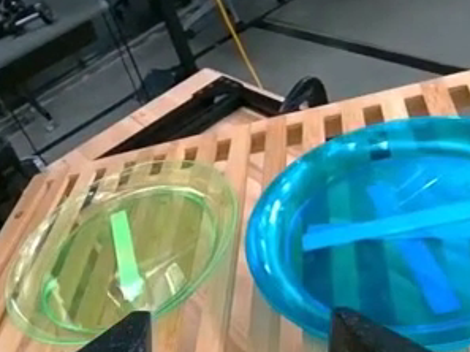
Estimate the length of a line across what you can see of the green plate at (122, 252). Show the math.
True size ≈ 16.3 cm
Opposite edges: (12, 320), (231, 185)
Size in the image = sqrt((231 - 12)^2 + (320 - 185)^2) = 257 px
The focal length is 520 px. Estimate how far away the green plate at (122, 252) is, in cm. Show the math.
Distance = focal length * true size / size in the image = 520 * 16.3 / 257 = 33.0 cm
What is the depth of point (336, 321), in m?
0.10
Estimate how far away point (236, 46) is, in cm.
329.5
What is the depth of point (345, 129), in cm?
34.8
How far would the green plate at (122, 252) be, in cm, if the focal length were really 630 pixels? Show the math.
Distance = focal length * true size / size in the image = 630 * 16.3 / 257 = 40.0 cm
